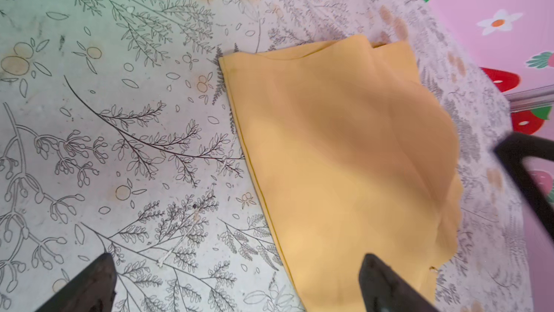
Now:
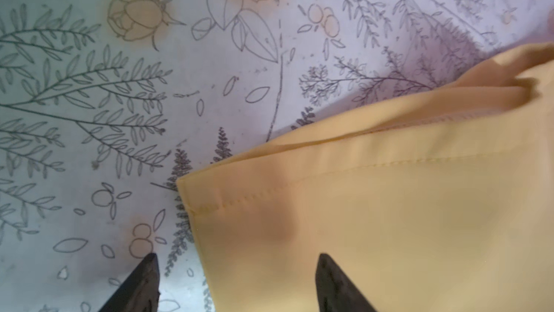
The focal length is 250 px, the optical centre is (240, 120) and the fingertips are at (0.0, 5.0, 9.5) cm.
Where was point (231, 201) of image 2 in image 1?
[244, 69]
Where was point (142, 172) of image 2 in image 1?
[203, 52]
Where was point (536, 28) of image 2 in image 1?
[375, 37]
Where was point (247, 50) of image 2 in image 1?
[244, 14]
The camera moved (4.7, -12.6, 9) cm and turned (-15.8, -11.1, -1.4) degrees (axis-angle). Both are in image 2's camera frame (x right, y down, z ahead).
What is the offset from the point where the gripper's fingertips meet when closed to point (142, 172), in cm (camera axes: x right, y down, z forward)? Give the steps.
Match in image 1: (203, 52)
Lens distortion: small
Corrected for the turn = (203, 52) rotated by (15.8, 11.1, 1.4) degrees = (253, -30)
Disparity in y = -30 − 172 = -202 px
Pixels from centre = -30 − 120 = -150 px
Depth = (focal length × move down − pixels from centre × move ahead) ÷ disparity = (250 × (-12.6) − (-150) × 9) ÷ (-202) = (-3150 − (-1350)) ÷ (-202) = -1800 ÷ (-202) = 8.9 cm
Right of the camera ≈ -3.5 cm
Down from the camera ≈ 1.7 cm
Offset = (right, down, depth) − fingertips = (-3.5, 1.7, 8.9) − (0.0, 5.0, 9.5) = (-3.5, -3.3, -0.6) cm
Between the fingers? no
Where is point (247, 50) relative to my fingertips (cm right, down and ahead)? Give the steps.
Match in image 1: (244, 14)
Lens distortion: small, but non-square pixels can throw off triangulation
Depth by eye ≈ 10.6 cm
Right of the camera ≈ 0.3 cm
Down from the camera ≈ -2.8 cm
Offset = (right, down, depth) − fingertips = (0.3, -2.8, 10.6) − (0.0, 5.0, 9.5) = (0.3, -7.8, 1.1) cm
Between the fingers? no
